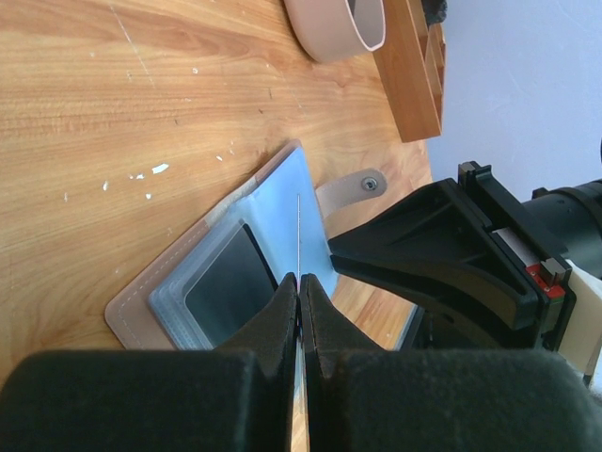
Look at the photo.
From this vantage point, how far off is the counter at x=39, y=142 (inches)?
That's 4.7 in.
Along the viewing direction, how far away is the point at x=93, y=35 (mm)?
140 mm, roughly.
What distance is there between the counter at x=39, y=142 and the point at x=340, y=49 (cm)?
It comes to 21.0 cm.
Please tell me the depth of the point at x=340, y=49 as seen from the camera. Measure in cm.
Roughly 27.5 cm.
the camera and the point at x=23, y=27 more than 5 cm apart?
Yes
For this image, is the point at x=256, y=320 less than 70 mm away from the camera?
No
